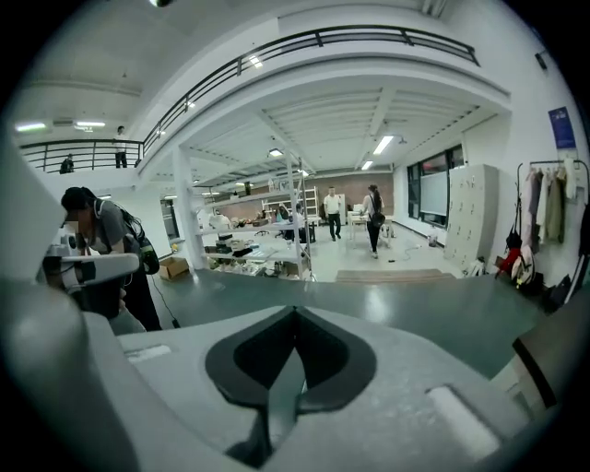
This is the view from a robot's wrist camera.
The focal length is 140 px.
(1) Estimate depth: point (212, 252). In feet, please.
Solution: 7.7 ft
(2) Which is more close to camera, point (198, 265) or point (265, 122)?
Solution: point (265, 122)
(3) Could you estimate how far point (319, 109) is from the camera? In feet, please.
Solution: 6.2 ft
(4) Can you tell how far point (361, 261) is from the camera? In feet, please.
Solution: 9.2 ft
